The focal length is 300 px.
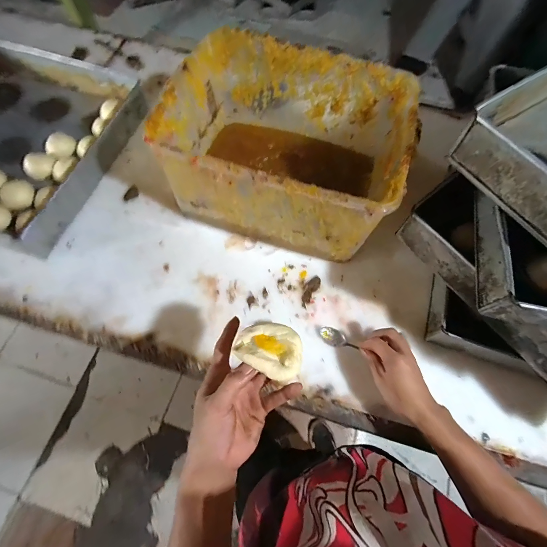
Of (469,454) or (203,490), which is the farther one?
(469,454)

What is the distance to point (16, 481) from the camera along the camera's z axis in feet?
4.106

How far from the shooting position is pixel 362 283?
535 millimetres

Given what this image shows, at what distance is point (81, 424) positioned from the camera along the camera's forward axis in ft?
3.908

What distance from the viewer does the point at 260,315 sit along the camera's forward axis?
49.7cm

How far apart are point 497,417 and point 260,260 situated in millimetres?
447

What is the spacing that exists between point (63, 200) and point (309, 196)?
17.65 inches

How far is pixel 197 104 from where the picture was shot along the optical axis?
50.8cm

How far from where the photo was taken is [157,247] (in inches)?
21.10

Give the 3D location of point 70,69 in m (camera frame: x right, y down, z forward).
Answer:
(-0.429, -0.431, 0.624)

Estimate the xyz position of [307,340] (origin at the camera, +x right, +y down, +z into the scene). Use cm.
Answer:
(5.6, 11.0, 48.8)

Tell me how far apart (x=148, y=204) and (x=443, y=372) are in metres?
0.605

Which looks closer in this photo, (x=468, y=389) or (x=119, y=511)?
(x=468, y=389)

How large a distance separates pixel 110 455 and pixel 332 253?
4.094ft

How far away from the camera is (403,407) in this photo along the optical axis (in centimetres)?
39.2

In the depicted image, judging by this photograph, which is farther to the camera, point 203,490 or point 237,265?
point 237,265

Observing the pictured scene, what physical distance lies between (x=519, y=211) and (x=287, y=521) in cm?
46.8

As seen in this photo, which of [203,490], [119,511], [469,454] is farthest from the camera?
[119,511]

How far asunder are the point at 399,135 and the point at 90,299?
1.869 feet

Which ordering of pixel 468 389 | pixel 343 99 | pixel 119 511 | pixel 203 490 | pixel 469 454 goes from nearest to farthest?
pixel 203 490
pixel 469 454
pixel 468 389
pixel 343 99
pixel 119 511

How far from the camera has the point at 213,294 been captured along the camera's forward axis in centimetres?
50.9

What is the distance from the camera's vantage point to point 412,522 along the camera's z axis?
0.277m

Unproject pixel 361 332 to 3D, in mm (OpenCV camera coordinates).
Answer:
(147, 99, 492)
